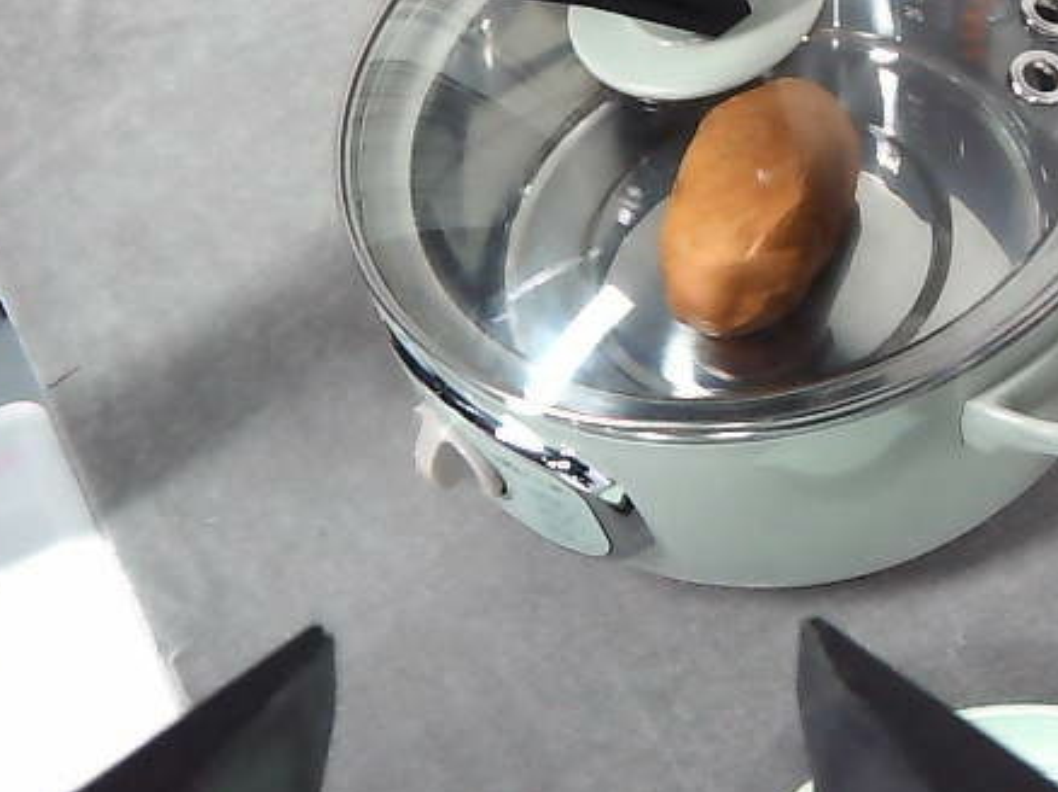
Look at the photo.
### In a left-to-right mirrored copy of this picture, which half holds the potato: left or right?
Left.

### To protect a centred gripper from the potato, on which side should a bumper pad go, left or right?
Right.

